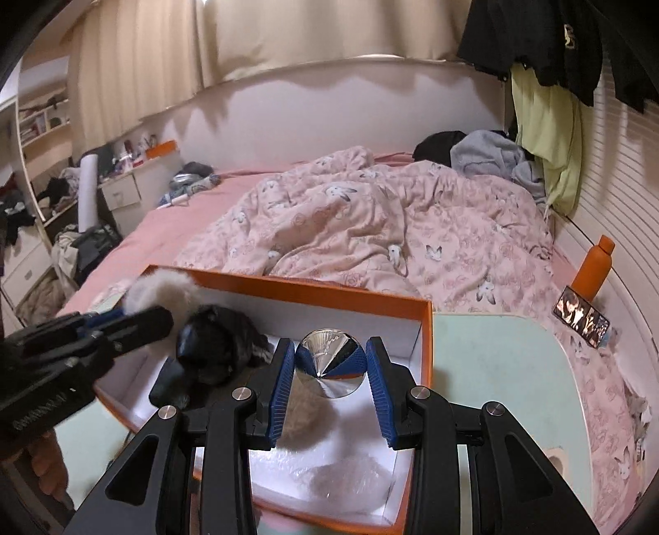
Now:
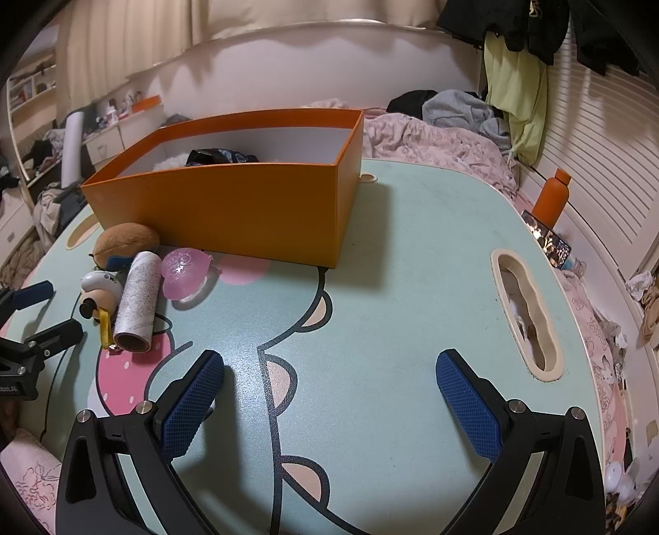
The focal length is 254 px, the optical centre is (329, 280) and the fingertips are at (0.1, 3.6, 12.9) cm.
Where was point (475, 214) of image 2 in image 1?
[532, 396]
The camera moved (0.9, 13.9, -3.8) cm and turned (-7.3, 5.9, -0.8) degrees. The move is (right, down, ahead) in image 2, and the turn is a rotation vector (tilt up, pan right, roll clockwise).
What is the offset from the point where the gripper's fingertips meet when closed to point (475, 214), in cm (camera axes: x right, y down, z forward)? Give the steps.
Match in image 1: (532, 396)
Lens distortion: too large to triangulate
Estimated depth ≈ 20.6 cm
Right of the camera ≈ 13.8 cm
Down from the camera ≈ -6.3 cm
Offset = (right, down, depth) - fingertips = (13.8, -6.3, 20.6) - (0.1, 3.6, 12.9) = (13.7, -9.9, 7.7) cm
Would closing now pinch that exact spot? no
